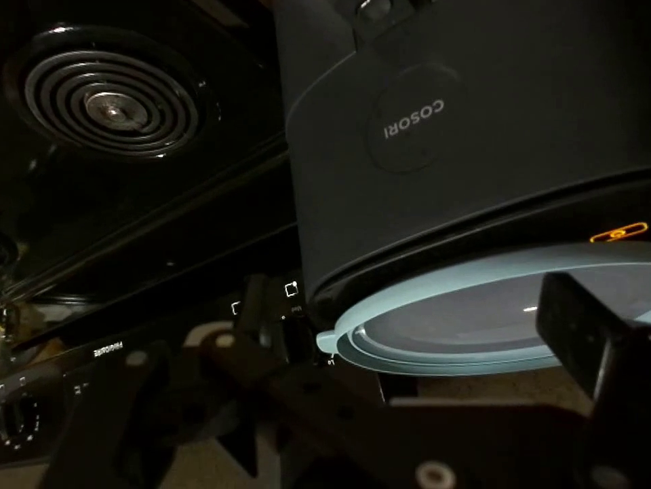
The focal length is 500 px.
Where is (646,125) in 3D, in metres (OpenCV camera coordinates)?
(0.130, -0.048, 0.204)

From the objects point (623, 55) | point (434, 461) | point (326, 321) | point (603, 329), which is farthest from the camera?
point (326, 321)

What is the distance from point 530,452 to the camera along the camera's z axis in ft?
0.279

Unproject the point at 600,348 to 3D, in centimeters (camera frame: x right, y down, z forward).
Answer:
(7.1, 2.7, 12.9)

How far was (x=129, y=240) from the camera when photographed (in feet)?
2.246

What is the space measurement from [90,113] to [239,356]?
0.433 m

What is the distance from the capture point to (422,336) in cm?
36.1

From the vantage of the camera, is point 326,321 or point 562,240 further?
point 326,321

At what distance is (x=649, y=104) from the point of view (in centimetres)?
20.9

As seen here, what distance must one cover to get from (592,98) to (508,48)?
0.048 metres

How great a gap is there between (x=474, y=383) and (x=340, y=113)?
0.304 metres

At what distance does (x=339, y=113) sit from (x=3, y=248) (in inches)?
25.21

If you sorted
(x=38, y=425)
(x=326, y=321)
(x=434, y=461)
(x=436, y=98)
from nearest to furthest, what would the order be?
(x=434, y=461)
(x=436, y=98)
(x=326, y=321)
(x=38, y=425)

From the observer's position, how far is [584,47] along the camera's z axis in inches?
8.89

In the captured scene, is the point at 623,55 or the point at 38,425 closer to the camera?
the point at 623,55

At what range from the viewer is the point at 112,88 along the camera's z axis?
438 millimetres

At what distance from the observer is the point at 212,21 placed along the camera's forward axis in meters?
0.402

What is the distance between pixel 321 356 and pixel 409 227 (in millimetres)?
231

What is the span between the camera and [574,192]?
206mm

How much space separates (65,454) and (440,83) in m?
0.233

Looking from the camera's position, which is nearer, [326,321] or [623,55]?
[623,55]

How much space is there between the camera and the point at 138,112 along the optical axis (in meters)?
0.467

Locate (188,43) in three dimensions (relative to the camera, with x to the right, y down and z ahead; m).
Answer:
(-0.114, -0.167, 0.412)
